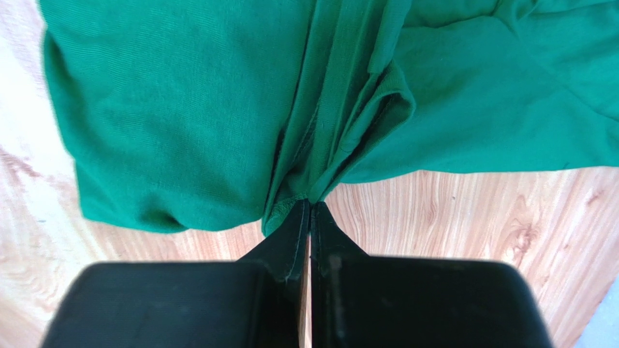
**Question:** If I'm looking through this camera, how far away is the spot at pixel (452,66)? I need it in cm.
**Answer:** 18.1 cm

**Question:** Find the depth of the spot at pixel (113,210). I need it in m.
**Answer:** 0.173 m

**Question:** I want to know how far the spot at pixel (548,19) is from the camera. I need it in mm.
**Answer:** 182 mm

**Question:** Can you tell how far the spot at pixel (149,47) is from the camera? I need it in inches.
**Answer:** 5.5 in

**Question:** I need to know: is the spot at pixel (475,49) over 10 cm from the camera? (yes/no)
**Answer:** yes

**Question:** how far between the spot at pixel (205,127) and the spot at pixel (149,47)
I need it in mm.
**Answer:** 43 mm

